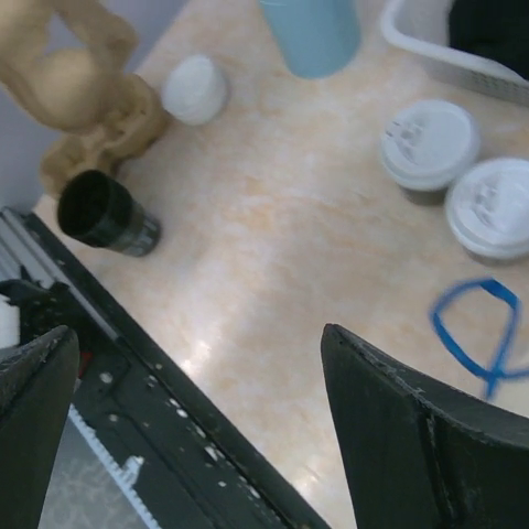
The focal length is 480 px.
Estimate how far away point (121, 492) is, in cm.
59.1
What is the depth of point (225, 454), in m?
0.564
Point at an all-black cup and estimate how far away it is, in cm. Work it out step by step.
Pixel: (131, 225)
Edge pixels: (62, 192), (158, 240)
Apparent size = √((158 − 62)² + (240 − 192)²) = 107 px
Real size ≈ 13.9 cm
Depth = focal length × real size ÷ apparent size = 480 × 13.9 ÷ 107 = 62.4 cm
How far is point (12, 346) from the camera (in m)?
0.561
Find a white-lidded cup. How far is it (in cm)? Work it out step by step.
Pixel: (430, 142)
Edge pixels: (397, 184), (461, 107)
Apparent size = √((461 − 397)² + (184 − 107)²) = 100 px
Real size ≈ 9.0 cm
Depth = focal length × real size ÷ apparent size = 480 × 9.0 ÷ 100 = 43.2 cm
